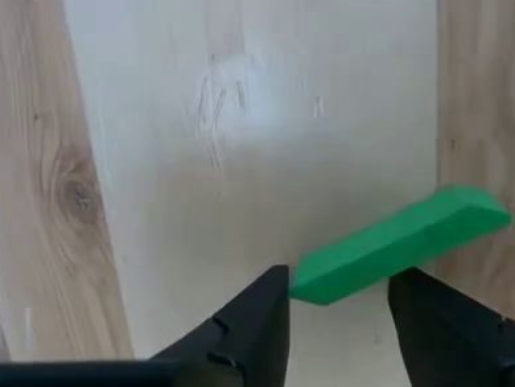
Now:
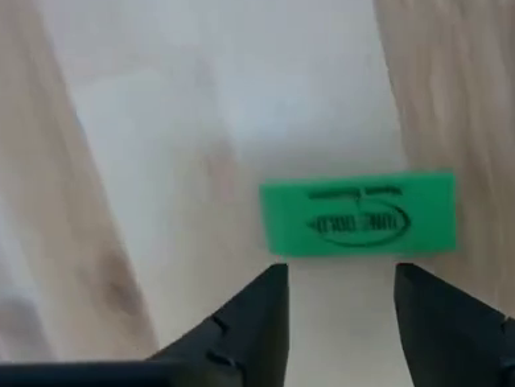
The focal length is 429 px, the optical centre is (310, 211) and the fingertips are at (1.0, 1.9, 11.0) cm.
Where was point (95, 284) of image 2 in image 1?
[48, 181]
